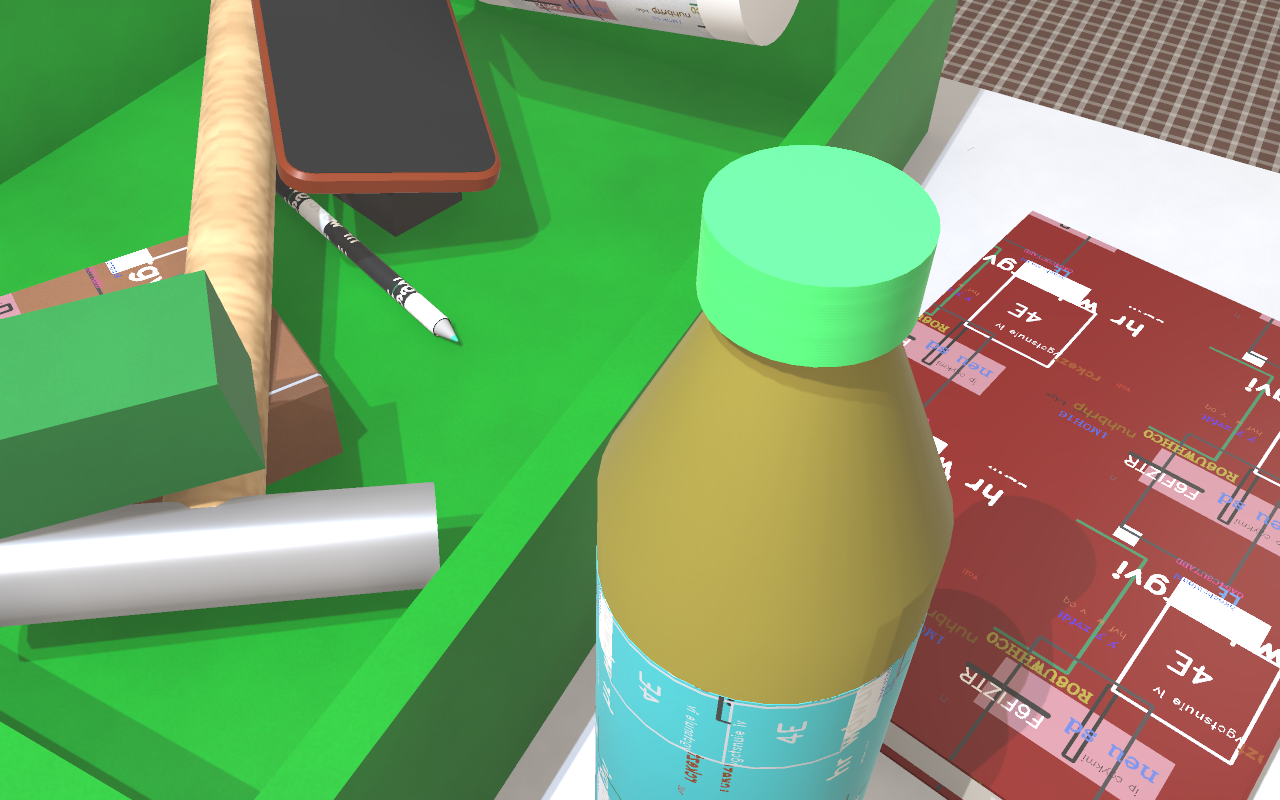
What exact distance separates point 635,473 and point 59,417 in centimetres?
14.2

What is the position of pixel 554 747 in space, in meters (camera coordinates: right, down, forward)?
(-0.021, 0.085, 0.291)

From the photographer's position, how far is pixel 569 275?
414 millimetres

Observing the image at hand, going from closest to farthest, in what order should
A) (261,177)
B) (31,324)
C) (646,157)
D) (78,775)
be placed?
(78,775), (31,324), (261,177), (646,157)

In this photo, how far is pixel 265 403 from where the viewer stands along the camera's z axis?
322 mm

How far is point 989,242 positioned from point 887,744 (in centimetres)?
21.5

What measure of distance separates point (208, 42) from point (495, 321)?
0.468 feet

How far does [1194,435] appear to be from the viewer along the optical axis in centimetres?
35.1

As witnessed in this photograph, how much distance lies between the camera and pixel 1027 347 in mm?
376

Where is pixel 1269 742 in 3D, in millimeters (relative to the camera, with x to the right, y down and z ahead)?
(148, 80, 280)

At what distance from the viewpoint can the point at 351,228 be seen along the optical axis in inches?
16.88

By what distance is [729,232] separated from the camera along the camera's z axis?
0.147 metres

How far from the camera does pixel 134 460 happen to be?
0.870 ft

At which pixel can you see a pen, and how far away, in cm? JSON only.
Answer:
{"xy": [367, 261], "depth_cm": 40.6}

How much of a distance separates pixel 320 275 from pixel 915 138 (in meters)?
0.235

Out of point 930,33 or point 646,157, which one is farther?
point 646,157

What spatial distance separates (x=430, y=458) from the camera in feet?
1.155

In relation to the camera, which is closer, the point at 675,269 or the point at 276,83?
the point at 276,83
